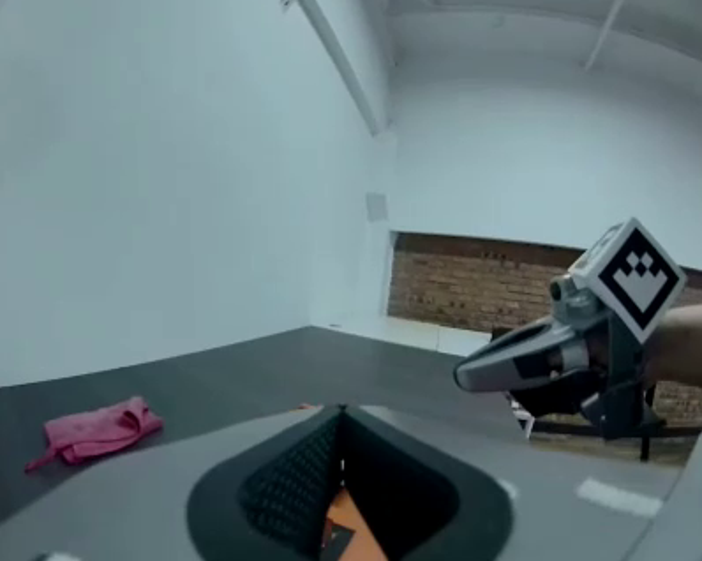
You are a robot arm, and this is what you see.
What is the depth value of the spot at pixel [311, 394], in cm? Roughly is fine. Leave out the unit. 52
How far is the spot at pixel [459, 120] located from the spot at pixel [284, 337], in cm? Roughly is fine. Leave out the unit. 185
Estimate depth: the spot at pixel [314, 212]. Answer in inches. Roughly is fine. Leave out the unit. 44
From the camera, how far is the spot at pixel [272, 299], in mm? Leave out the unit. 933
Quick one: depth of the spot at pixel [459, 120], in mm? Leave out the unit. 1682
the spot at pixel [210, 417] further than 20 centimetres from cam yes
